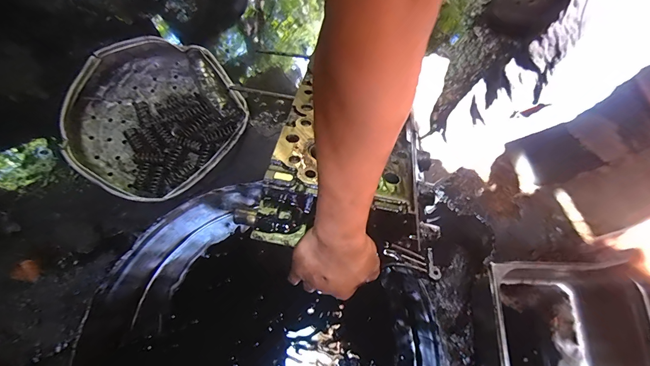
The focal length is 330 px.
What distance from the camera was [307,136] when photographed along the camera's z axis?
48.4 centimetres

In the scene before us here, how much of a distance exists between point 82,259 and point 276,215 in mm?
577

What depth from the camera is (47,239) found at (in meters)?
0.726

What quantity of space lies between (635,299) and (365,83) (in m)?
0.717

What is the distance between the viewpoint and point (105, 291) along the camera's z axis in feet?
1.751

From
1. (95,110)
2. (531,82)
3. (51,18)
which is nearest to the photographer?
(531,82)

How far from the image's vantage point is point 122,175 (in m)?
0.773

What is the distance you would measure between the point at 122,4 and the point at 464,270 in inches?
47.37

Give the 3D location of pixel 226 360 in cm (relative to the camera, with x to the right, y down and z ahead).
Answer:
(-19.3, 34.8, 64.5)

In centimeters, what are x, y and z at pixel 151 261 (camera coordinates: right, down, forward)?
(-34.0, 15.4, 63.7)

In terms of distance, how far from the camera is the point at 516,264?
601 millimetres

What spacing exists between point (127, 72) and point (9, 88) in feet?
1.086

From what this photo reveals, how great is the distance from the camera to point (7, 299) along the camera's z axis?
683 mm

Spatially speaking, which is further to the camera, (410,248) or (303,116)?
(303,116)

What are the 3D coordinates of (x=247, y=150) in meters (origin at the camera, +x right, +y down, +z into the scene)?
(-0.194, -0.081, 0.810)

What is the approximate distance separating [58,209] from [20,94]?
390 millimetres

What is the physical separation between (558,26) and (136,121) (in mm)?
879

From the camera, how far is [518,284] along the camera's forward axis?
731 millimetres

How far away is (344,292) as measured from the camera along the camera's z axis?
1.283 ft

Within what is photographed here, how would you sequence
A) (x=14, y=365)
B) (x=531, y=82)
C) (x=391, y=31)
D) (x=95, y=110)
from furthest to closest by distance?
(x=95, y=110)
(x=14, y=365)
(x=531, y=82)
(x=391, y=31)

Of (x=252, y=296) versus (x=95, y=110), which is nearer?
(x=252, y=296)

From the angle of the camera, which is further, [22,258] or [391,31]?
[22,258]

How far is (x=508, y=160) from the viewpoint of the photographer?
0.832 meters
